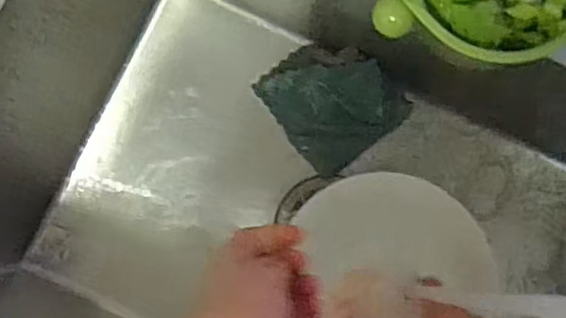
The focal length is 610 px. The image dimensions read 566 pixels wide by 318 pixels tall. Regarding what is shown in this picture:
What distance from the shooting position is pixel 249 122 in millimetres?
621

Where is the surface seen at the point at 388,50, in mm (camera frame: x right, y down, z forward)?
(102, -105, 580)

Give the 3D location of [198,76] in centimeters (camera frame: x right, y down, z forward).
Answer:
(-8.6, -8.4, 62.5)

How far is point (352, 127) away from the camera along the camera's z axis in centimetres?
59.8

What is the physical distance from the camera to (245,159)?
2.037 feet

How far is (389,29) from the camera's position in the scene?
349mm

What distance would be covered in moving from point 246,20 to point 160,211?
213 mm

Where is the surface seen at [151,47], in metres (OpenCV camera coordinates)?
(-0.132, -0.113, 0.620)

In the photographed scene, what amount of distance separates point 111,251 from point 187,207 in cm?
8.5

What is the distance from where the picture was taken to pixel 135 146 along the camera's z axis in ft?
2.044

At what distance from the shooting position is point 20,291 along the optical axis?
2.018 ft

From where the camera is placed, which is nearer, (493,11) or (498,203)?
(493,11)

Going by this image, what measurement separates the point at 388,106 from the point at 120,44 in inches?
11.04

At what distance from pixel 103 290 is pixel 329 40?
0.334 m

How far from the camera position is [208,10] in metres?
0.619

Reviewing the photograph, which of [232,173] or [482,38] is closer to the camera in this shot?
[482,38]

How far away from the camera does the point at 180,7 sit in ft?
2.028

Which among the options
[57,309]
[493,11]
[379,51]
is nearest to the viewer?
[493,11]

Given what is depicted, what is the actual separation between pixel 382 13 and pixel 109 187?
14.73 inches

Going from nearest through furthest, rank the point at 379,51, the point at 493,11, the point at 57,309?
1. the point at 493,11
2. the point at 379,51
3. the point at 57,309

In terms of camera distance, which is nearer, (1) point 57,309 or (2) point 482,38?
(2) point 482,38

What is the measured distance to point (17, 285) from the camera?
0.615 m

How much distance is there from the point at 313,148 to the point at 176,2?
0.663 feet
